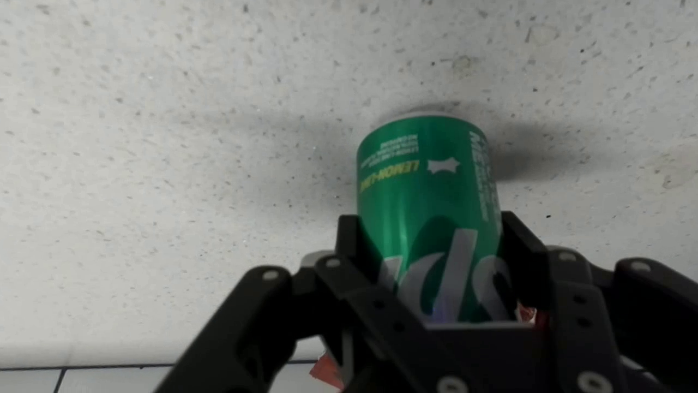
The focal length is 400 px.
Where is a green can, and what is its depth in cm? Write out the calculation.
Location: (427, 201)
Edges: (363, 230), (499, 211)
Span in the image = sqrt((499 - 363)**2 + (230 - 211)**2) = 137 px
Real span ~ 5.1 cm
Distance from the camera = focal length * real span / span in the image = 400 * 5.1 / 137 = 14.9 cm
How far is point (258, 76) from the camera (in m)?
0.153
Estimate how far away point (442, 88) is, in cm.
16.1
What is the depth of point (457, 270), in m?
0.127
